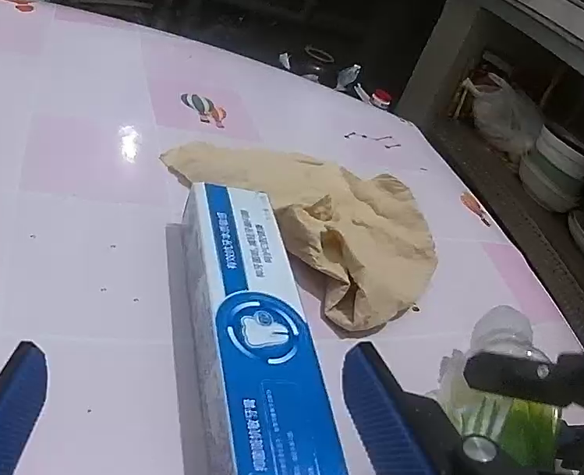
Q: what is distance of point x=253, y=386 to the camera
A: Roughly 17.6 centimetres.
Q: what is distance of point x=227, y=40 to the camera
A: Roughly 142.0 centimetres.
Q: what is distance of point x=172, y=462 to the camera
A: Roughly 17.3 centimetres.
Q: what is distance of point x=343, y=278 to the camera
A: Roughly 27.3 centimetres.
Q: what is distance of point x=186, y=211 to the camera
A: Roughly 26.8 centimetres.
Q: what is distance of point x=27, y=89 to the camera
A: Roughly 32.1 centimetres.
